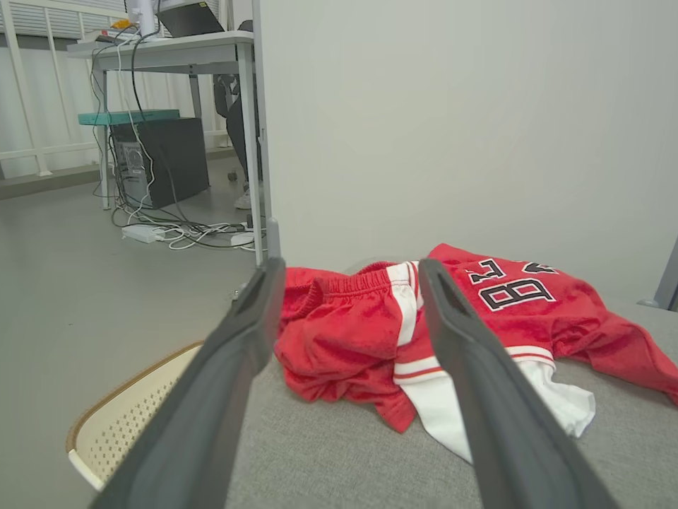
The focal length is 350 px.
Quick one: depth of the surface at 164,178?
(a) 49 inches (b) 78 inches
b
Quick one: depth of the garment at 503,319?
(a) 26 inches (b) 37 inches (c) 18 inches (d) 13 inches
d
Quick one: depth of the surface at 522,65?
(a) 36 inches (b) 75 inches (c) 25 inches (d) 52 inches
c
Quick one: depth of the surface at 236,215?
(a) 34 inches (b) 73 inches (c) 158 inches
b
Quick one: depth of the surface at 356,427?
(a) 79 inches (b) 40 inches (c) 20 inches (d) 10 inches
d
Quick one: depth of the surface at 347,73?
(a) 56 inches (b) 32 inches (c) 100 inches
b
